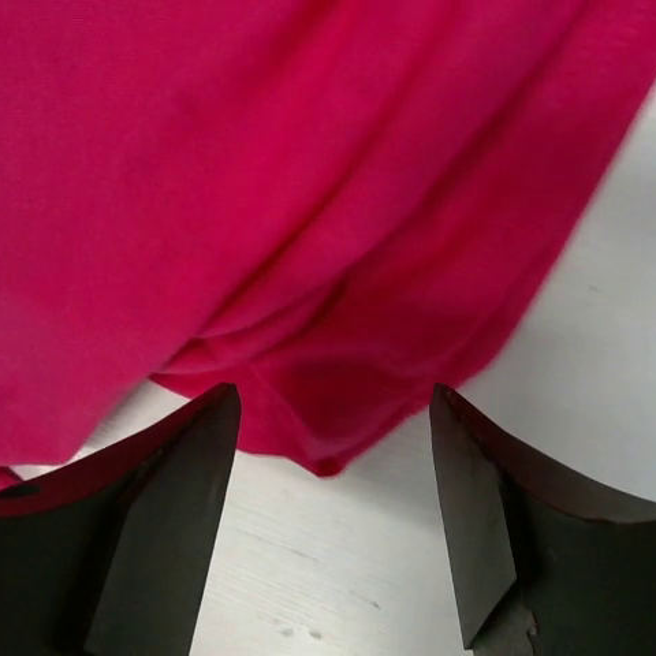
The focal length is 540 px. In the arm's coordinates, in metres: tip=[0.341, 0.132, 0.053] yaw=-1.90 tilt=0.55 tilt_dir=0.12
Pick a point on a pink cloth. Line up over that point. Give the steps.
Pink cloth: at (309, 204)
Spot straight below the gripper: (361, 352)
Error right in the picture: about -0.016 m
Error up in the picture: about 0.047 m
Picture right, in the arm's axes = (cos(yaw), sin(yaw)) = (cos(-1.90), sin(-1.90)) = (-0.323, -0.946)
Picture up, in the arm's axes = (-sin(yaw), cos(yaw)) = (0.946, -0.323)
Move = error right * picture right + error up * picture up = -0.016 * (-0.323, -0.946) + 0.047 * (0.946, -0.323) = (0.050, 0.000) m
Goal = tip + move = (0.341, 0.132) + (0.050, 0.000) = (0.391, 0.132) m
Length of the move = sqrt(0.050^2 + 0.000^2) = 0.050 m
Lined up before moving (within 0.02 m)? 0.050 >= 0.02, so no
